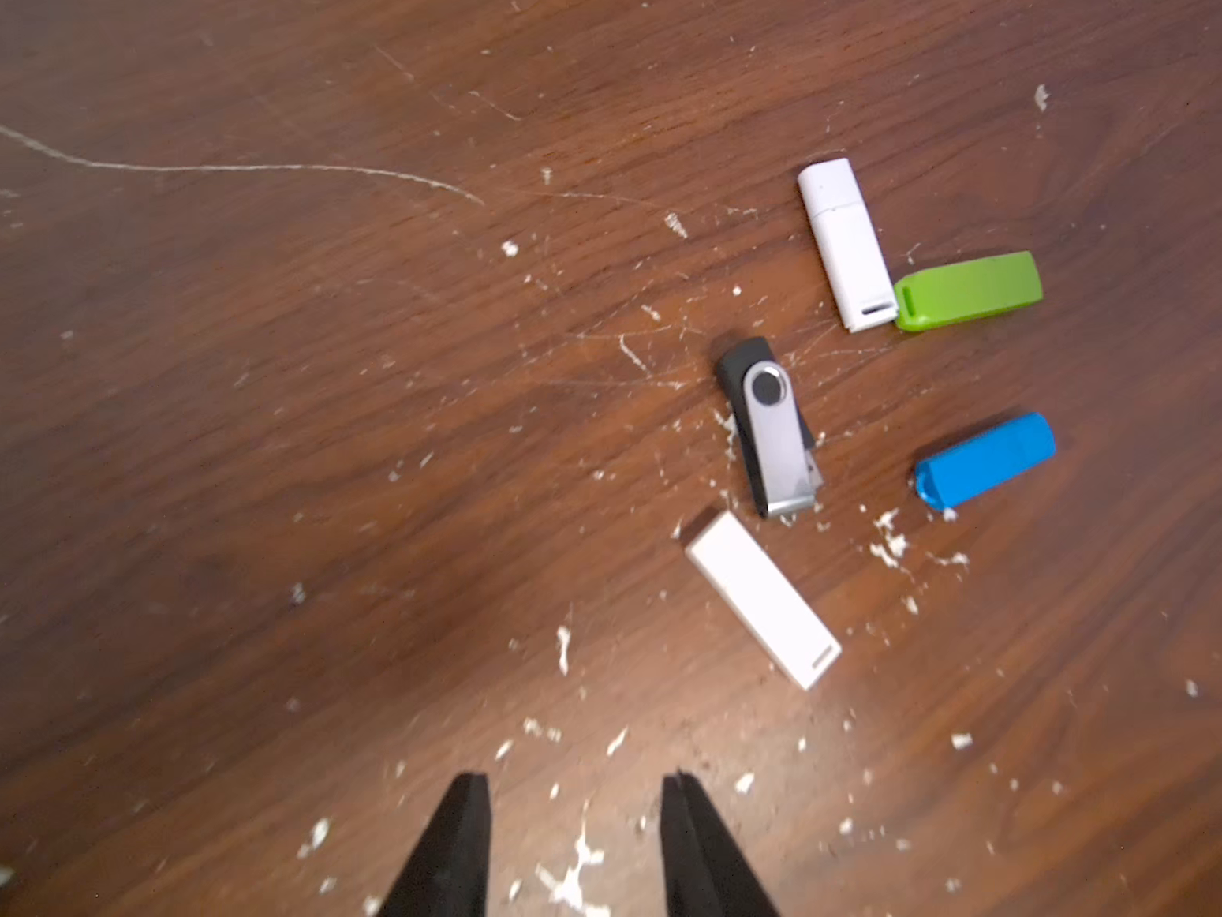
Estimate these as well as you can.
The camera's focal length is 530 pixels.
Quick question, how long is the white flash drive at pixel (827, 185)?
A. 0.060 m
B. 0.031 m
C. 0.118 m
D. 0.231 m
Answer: A.
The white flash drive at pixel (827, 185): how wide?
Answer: 0.021 m.
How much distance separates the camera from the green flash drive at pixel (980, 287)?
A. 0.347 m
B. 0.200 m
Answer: B.
